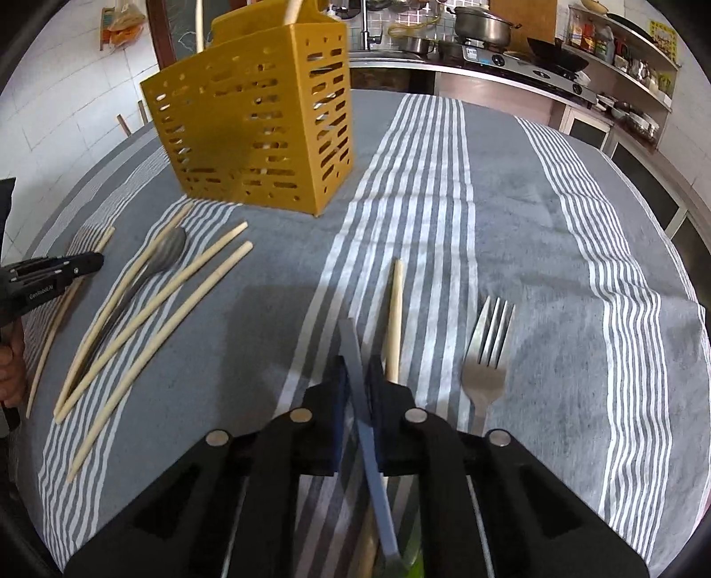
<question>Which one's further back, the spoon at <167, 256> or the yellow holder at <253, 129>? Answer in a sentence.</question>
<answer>In this photo, of the spoon at <167, 256> and the yellow holder at <253, 129>, the more distant one is the spoon.</answer>
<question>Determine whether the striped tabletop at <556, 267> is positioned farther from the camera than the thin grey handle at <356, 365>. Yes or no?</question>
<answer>yes</answer>
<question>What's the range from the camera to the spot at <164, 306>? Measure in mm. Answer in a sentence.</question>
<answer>The spot at <164, 306> sits 143 mm from the camera.</answer>
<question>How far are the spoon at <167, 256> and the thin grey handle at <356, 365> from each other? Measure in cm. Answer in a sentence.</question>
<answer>The vector from the spoon at <167, 256> to the thin grey handle at <356, 365> has a length of 15.9 cm.</answer>
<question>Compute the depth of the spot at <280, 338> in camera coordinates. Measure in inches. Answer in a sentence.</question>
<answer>The distance from the camera to the spot at <280, 338> is 5.2 in.</answer>
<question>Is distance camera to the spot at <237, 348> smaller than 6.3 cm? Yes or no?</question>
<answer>no</answer>
